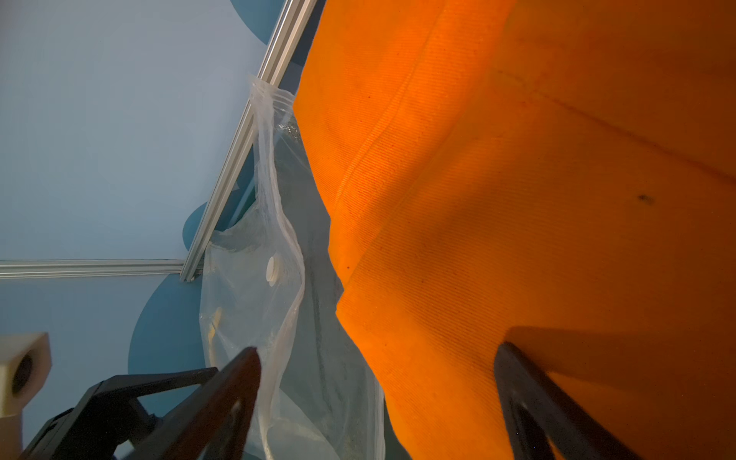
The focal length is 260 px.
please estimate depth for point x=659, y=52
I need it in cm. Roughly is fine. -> 7 centimeters
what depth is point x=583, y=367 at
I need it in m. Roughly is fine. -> 0.08 meters
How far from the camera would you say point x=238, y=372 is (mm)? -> 78 millimeters
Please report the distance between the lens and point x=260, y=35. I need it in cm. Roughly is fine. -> 41 centimeters
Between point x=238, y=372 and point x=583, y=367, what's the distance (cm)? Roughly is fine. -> 10 centimeters
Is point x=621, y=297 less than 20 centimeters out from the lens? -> Yes
